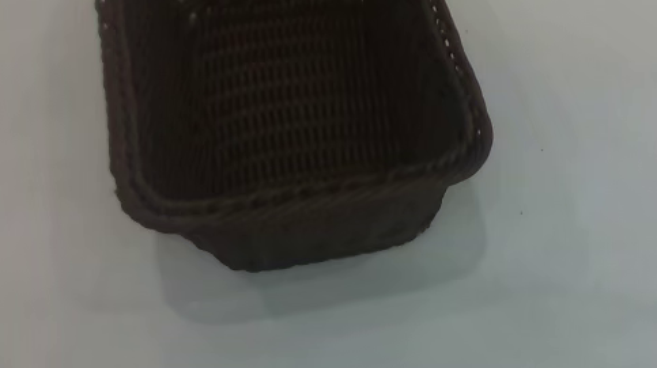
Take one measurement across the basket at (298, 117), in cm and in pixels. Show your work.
Physical span ≈ 18.7 cm
Edges: (109, 123), (489, 123)
Span in the image = 489 − 109 = 380 px
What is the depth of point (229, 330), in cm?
49.0
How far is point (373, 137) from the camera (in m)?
0.545
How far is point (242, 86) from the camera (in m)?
0.562
